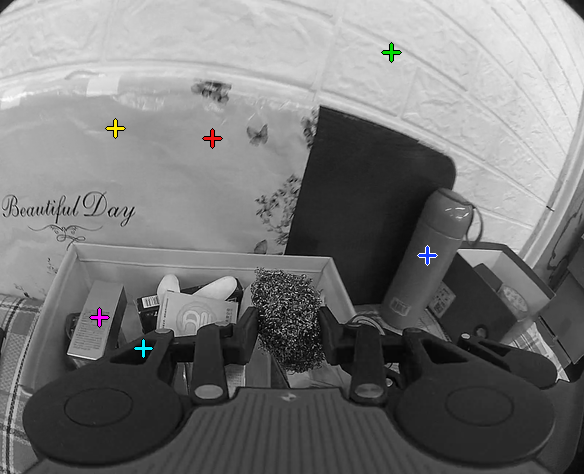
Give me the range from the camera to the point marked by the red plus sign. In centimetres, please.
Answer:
20.3 cm.
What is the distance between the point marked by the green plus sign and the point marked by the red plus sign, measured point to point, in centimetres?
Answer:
19.6 cm.
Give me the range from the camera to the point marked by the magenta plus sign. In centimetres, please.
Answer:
17.1 cm.
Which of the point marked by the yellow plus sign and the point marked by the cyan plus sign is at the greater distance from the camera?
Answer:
The point marked by the yellow plus sign.
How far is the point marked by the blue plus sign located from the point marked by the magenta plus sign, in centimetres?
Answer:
34.2 cm.
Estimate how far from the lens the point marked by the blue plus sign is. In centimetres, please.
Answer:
29.4 cm.
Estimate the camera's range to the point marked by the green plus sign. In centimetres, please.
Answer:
20.6 cm.
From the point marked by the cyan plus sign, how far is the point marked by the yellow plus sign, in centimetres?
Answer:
18.1 cm.
